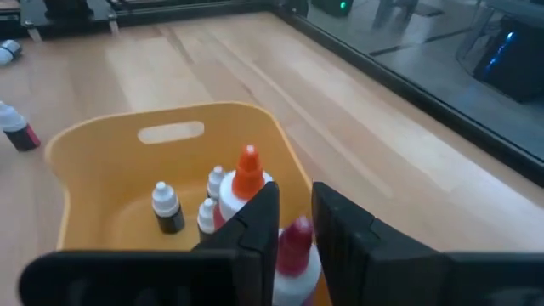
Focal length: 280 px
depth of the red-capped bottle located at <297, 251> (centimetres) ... 9.2
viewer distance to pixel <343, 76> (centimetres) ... 42.1
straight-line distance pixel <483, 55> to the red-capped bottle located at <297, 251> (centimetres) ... 317.8
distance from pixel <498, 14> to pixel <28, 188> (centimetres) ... 339.0
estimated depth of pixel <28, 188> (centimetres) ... 22.9
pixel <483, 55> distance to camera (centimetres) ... 247.5
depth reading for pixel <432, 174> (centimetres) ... 28.6
